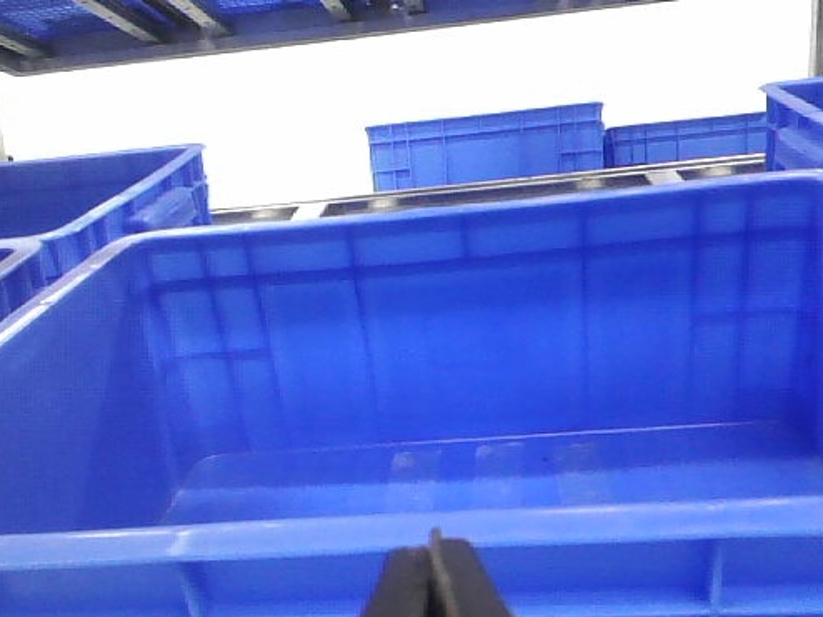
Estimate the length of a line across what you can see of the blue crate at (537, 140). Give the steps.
Actual span ≈ 39.5 cm
Opposite edges: (371, 159), (602, 135)
Apparent span = √((602 − 371)² + (159 − 135)²) = 232 px
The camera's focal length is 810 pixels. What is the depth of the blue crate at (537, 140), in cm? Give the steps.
Depth = focal length × actual span / apparent span = 810 × 39.5 / 232 = 137.9 cm
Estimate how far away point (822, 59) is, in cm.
165.2
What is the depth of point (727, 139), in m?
1.617
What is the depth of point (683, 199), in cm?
46.0
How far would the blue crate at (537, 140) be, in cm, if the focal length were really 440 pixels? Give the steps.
Depth = focal length × actual span / apparent span = 440 × 39.5 / 232 = 74.9 cm
